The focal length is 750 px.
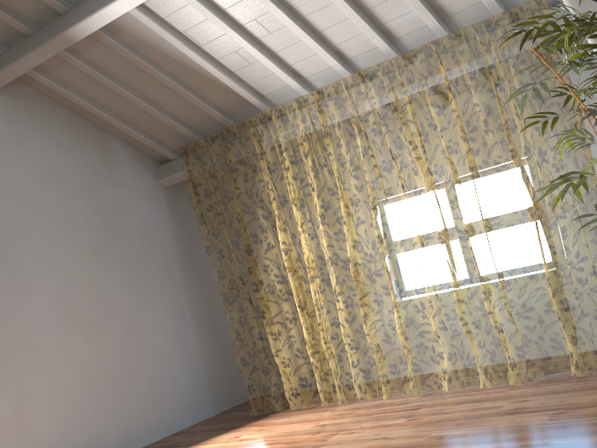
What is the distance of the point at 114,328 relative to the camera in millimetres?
6589

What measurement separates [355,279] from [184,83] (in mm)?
17024

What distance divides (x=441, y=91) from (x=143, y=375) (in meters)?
8.75

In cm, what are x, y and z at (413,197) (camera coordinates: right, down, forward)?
(220, -51, 1451)

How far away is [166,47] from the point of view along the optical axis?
5.96 metres

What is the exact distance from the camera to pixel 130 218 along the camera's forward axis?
7.07 metres

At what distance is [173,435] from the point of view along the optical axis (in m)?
6.75

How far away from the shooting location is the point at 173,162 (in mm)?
7397

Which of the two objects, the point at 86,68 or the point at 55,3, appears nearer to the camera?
the point at 55,3

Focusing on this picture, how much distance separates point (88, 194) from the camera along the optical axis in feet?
22.0

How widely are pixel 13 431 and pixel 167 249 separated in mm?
2378

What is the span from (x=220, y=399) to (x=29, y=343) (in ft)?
7.41

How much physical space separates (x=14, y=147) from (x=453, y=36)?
29.5 feet

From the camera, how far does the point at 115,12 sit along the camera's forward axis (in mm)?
5217

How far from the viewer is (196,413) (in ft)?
23.5

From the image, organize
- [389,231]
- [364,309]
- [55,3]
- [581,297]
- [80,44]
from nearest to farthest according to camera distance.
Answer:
1. [55,3]
2. [80,44]
3. [581,297]
4. [389,231]
5. [364,309]

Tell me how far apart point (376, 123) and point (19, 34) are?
31.9 feet

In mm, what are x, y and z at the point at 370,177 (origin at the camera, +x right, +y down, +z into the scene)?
(1418, -927, 14999)

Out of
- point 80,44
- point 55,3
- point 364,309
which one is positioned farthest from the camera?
point 364,309

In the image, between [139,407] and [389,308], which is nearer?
[139,407]

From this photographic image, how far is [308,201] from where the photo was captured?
53.0 ft

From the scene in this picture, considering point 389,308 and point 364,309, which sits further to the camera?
point 364,309

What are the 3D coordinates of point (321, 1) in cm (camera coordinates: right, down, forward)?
(17, -162, 546)
